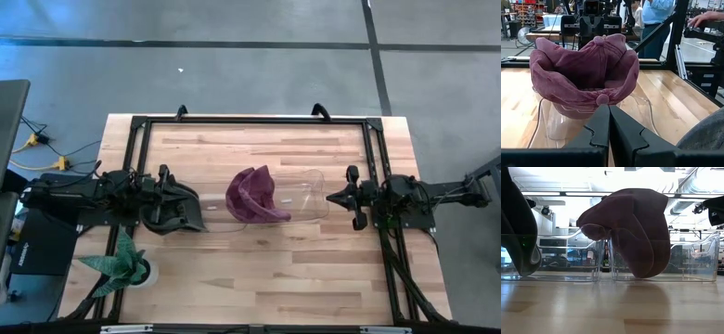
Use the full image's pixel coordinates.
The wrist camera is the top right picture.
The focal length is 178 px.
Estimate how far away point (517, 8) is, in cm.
454.1
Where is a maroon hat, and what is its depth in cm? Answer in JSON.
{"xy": [583, 73], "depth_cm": 26.1}
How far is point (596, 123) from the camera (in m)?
0.079
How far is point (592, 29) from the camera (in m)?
0.508
